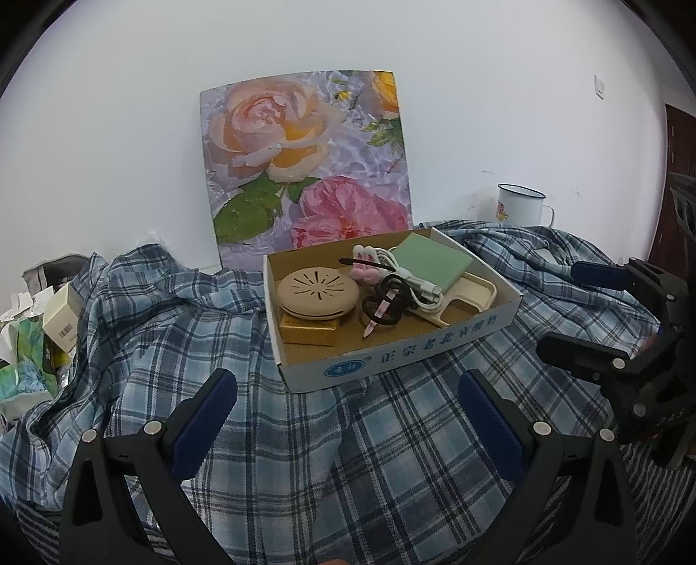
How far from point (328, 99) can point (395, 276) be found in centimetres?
27.8

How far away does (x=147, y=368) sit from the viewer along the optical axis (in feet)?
0.62

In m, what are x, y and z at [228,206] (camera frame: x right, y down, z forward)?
(-0.166, -0.121, 0.333)

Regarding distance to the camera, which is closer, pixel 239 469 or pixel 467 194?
pixel 239 469

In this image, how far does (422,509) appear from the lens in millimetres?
119

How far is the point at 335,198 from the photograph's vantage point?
0.36m

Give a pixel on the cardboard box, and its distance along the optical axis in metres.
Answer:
(392,361), 0.207 metres

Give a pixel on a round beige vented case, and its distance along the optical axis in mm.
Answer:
(318,291), 255 mm

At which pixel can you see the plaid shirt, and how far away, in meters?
(392, 456), 0.155 meters

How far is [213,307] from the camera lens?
0.28 m

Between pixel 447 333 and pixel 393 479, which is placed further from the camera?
pixel 447 333

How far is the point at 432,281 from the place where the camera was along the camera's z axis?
0.27 meters

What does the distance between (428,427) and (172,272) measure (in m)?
0.36

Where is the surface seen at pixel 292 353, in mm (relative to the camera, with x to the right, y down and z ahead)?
(-51, 55, 238)

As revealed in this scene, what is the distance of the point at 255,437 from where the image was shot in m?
0.16

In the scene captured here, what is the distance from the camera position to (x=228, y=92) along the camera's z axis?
27.5 cm

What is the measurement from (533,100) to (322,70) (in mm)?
538

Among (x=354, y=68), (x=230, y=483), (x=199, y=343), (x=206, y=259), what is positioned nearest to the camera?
(x=230, y=483)

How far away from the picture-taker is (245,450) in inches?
6.17

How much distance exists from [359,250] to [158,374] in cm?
23.2

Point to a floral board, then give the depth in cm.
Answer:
(305, 165), 34.0 cm
